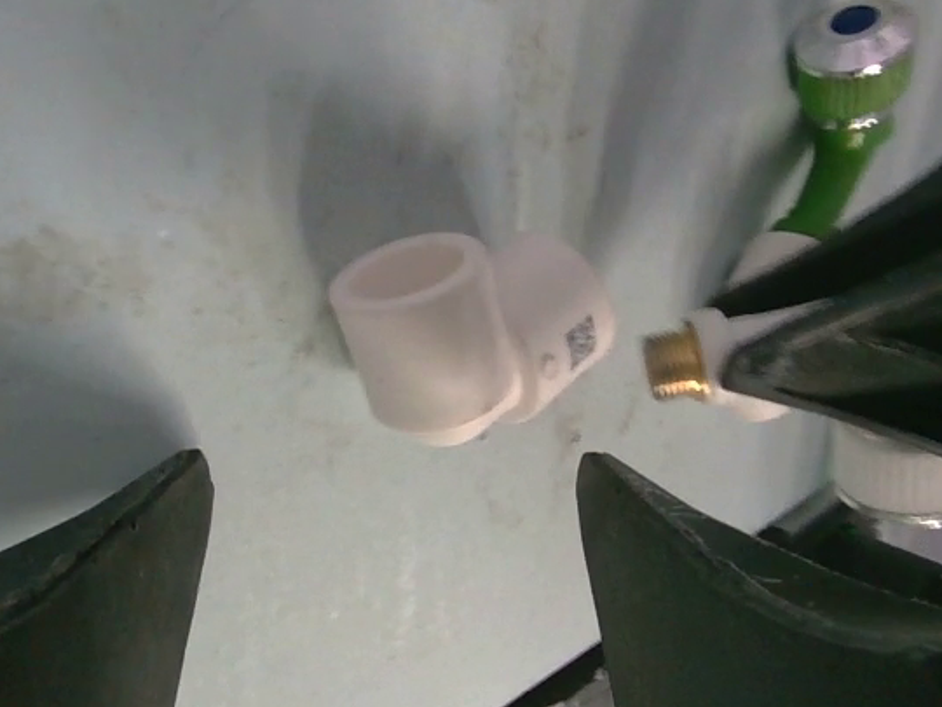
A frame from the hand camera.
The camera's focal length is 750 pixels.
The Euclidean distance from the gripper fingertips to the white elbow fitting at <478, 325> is 0.034 meters.
